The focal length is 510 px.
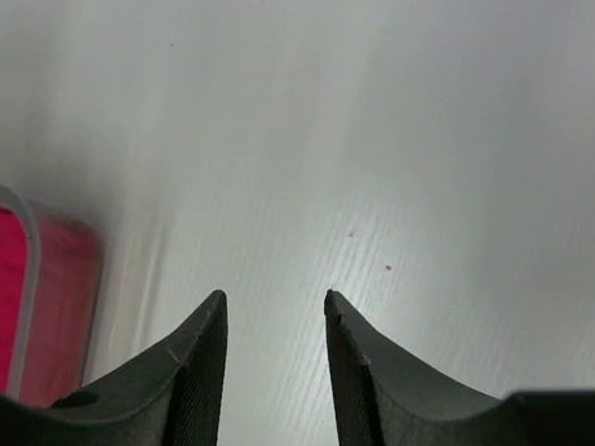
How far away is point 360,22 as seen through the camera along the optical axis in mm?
305

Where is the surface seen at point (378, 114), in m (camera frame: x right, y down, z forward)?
(0.047, -0.064, 0.297)

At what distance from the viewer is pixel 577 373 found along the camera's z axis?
9.88 inches

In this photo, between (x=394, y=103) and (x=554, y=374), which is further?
(x=394, y=103)

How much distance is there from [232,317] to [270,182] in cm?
9.3

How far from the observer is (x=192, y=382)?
0.093 meters

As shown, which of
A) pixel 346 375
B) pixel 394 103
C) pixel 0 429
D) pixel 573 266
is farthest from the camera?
pixel 394 103

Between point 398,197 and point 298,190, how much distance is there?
6.3 cm

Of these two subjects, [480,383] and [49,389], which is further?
[49,389]

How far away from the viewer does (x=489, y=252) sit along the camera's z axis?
0.270m

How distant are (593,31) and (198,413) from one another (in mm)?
264

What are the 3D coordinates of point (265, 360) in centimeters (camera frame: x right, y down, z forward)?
(-2.1, 8.9, 32.3)

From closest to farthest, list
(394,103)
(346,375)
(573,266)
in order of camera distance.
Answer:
(346,375), (573,266), (394,103)

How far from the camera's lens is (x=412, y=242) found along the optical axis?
286mm

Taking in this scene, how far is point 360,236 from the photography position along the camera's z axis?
0.299m

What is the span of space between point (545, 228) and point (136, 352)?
284 mm

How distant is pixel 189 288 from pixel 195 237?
0.035 metres

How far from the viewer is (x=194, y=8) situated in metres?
0.355

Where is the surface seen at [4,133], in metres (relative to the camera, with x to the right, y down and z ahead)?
(-0.259, -0.080, 0.436)

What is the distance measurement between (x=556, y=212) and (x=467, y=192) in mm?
44

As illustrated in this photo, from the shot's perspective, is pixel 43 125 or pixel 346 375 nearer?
pixel 346 375

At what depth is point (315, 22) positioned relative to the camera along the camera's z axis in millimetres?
317

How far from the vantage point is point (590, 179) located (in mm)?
253
